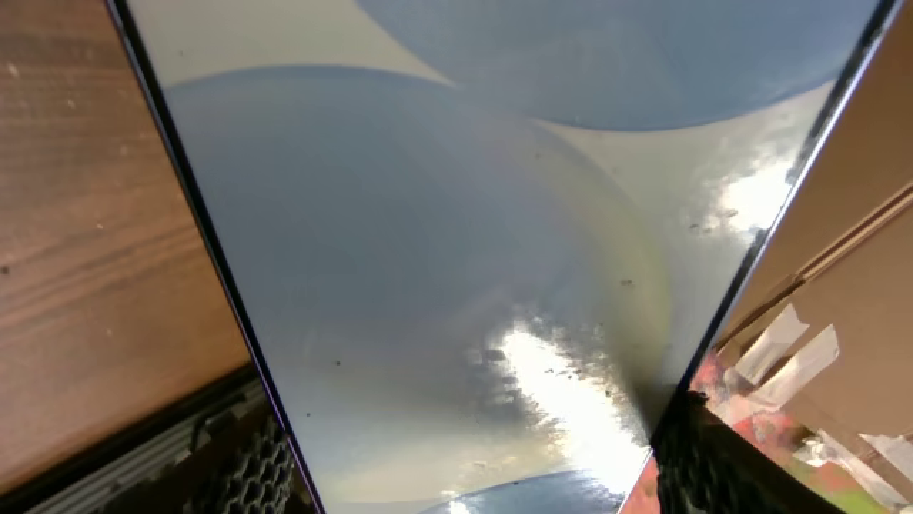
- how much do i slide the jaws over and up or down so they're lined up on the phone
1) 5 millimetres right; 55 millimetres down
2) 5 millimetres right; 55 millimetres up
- 2
